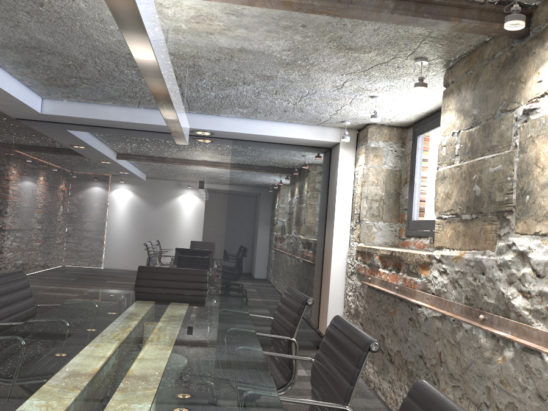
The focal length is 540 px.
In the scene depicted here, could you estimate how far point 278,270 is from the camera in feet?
17.5

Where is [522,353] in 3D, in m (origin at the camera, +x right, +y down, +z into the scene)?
(0.98, 0.58, 2.10)

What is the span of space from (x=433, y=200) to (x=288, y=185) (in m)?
1.67

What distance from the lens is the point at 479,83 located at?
8.81 ft

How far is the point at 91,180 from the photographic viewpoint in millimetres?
5222

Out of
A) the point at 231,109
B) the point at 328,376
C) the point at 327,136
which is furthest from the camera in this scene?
the point at 327,136

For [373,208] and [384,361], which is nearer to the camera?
[384,361]

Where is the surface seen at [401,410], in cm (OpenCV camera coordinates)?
(27, 44, 115)

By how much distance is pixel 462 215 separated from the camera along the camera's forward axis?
273 cm

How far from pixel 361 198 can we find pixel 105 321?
2.93m

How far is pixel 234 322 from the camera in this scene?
2439mm

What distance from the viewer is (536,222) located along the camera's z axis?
210cm

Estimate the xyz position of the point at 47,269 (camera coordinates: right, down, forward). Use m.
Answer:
(-2.15, 0.61, 5.15)

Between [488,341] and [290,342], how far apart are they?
0.89m

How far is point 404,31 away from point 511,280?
1.28m

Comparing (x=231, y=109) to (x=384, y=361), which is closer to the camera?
(x=384, y=361)

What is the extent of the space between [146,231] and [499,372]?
3733mm

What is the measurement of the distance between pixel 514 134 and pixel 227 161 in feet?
11.1

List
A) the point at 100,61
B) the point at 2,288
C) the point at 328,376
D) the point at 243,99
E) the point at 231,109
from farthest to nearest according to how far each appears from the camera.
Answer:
the point at 231,109 > the point at 243,99 > the point at 100,61 > the point at 2,288 > the point at 328,376

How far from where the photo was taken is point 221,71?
11.6ft

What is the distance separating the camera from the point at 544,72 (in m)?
2.13

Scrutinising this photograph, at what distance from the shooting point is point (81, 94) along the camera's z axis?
15.0ft
